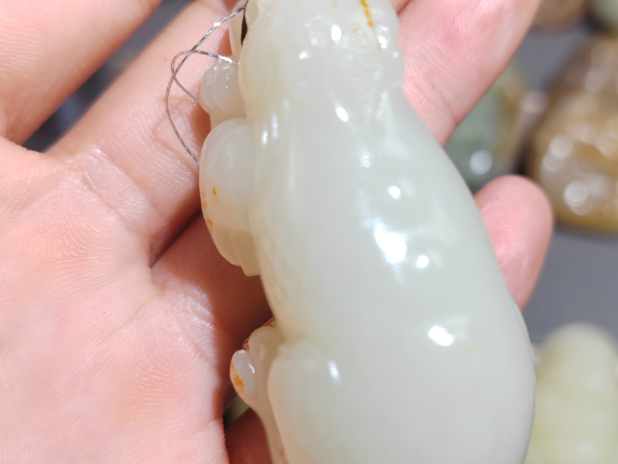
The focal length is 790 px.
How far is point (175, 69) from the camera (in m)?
0.099
